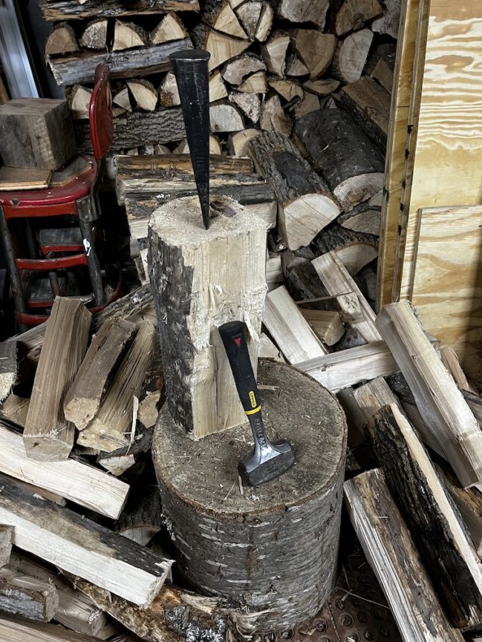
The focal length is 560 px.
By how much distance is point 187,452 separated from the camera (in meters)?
1.65

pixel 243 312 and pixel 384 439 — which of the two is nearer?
pixel 243 312

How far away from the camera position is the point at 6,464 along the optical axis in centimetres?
182

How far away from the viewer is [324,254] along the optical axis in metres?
2.54

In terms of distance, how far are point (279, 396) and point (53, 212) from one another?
152 cm

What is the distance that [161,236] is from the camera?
4.46ft

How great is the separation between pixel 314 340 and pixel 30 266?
4.79 feet

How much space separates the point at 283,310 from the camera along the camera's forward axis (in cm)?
223

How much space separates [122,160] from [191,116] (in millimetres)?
1811

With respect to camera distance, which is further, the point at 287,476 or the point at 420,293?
the point at 420,293

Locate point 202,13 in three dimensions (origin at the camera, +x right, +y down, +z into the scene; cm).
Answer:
(-21, -166, 301)

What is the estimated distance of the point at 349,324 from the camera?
2326 mm

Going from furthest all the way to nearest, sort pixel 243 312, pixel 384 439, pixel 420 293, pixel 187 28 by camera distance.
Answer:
pixel 187 28 → pixel 420 293 → pixel 384 439 → pixel 243 312

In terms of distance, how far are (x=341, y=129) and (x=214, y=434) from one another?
1994mm

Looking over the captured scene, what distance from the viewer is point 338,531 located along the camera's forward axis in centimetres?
180

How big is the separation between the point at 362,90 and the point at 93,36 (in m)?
1.49

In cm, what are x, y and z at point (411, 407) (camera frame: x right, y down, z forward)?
(61, 31, 204)

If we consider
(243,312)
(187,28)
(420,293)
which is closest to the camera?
(243,312)

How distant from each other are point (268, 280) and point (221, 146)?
104cm

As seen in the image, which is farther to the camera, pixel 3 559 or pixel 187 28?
pixel 187 28

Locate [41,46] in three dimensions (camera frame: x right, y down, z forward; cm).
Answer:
(-129, -178, 362)

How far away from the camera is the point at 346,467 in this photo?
6.71 ft

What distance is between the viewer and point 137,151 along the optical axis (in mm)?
3307
